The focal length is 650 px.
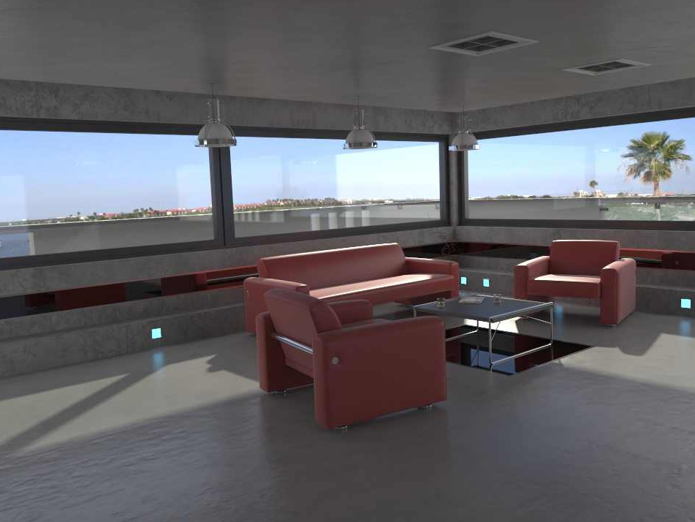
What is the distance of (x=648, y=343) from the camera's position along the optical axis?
6438 mm

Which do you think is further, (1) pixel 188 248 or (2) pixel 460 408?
(1) pixel 188 248

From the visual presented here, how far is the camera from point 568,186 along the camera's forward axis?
9.27m

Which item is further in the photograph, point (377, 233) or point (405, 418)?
point (377, 233)

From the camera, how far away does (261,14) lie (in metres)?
3.71

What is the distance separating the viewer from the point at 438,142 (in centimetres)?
1055

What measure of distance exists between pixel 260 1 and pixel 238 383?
10.7 ft

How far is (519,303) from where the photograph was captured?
658cm

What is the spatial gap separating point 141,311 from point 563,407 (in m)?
4.67

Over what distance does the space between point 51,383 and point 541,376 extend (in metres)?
4.31

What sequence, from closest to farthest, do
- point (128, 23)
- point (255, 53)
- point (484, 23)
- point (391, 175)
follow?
point (128, 23) → point (484, 23) → point (255, 53) → point (391, 175)

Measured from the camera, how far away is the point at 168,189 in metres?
7.55

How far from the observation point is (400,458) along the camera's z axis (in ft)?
12.8

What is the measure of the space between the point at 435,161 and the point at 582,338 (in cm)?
458

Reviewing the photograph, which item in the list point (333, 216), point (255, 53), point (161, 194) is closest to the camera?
point (255, 53)

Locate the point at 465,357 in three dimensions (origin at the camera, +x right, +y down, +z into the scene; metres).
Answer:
(1.12, 0.92, 6.20)

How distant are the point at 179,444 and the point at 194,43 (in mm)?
2676

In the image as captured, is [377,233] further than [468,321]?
Yes

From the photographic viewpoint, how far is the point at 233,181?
8105 millimetres

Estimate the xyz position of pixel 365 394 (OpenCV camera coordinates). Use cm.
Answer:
(12, 91, 444)

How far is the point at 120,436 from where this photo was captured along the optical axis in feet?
14.5

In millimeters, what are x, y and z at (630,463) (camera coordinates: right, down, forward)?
(1630, 1165, 3744)

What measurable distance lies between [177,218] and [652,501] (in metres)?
5.87
